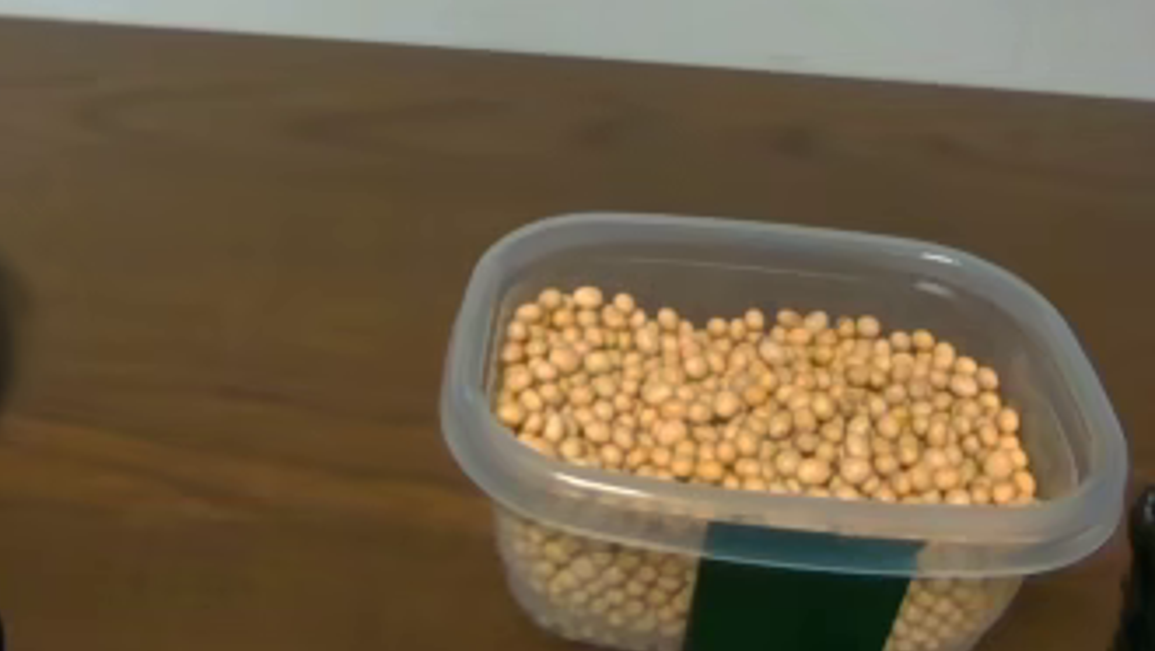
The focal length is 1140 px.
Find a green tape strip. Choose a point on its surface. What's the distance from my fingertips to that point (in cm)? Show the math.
Where the fingertips would meet: pixel (532, 642), depth ≈ 9.5 cm
Green tape strip: pixel (792, 628), depth ≈ 27.0 cm
Ahead = object depth - fingertip depth = 27.0 - 9.5 = 17.5 cm
Right of the fingertips ≈ 6.2 cm
Down from the fingertips ≈ 6.1 cm
Distance = √(ahead² + right² + down²) = √(17.5² + 6.2² + 6.1²) = 19.5 cm
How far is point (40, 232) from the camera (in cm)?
45.9
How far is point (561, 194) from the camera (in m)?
0.49
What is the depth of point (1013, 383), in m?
0.31
